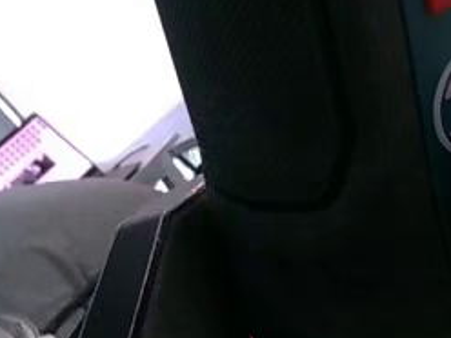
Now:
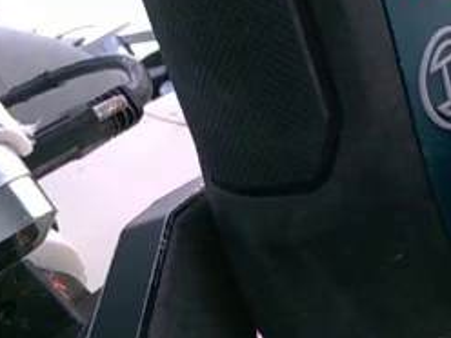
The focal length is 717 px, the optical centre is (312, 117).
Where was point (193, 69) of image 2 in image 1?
on the gripper
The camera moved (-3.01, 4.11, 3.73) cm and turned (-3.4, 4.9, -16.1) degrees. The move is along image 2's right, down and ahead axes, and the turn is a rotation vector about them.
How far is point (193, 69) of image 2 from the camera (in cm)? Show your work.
Same point in image 1: it moves with the camera, so can't triangulate
Depth ≈ 7.1 cm
